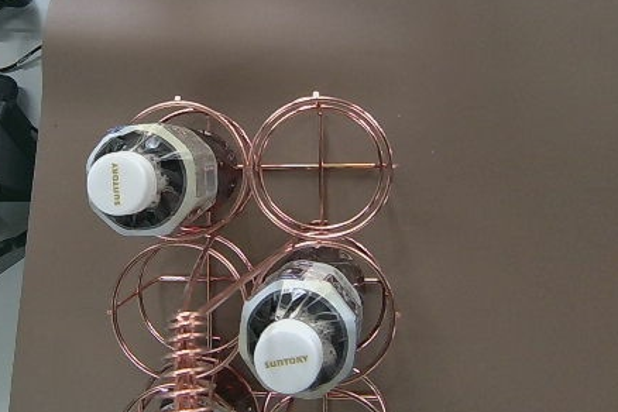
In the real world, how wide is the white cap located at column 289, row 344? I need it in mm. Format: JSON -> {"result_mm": 30}
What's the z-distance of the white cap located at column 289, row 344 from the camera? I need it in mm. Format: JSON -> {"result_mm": 293}
